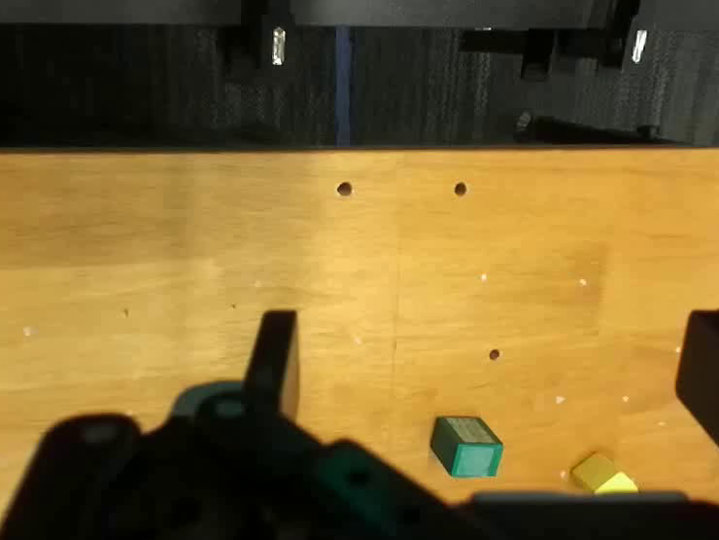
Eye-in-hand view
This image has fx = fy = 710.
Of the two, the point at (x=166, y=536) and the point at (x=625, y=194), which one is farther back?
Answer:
the point at (x=625, y=194)
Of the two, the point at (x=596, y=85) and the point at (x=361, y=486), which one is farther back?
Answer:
the point at (x=596, y=85)
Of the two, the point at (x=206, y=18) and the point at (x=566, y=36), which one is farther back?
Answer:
the point at (x=566, y=36)
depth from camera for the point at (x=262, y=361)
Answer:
131 mm
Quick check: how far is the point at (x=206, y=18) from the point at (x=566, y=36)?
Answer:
247 mm
